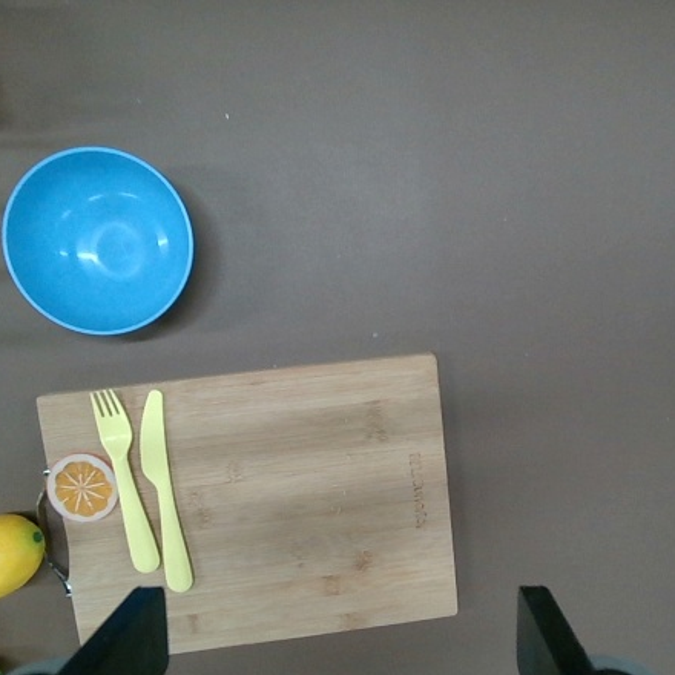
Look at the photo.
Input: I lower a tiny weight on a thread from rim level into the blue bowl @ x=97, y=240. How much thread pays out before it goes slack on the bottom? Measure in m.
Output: 0.042
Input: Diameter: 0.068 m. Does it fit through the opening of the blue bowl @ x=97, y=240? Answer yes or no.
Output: yes
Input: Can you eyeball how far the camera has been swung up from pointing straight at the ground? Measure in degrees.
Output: 4
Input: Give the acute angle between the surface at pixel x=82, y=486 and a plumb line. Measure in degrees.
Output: 89
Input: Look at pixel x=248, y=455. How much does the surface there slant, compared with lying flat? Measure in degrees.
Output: 0
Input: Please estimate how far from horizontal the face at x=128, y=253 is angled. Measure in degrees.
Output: 1
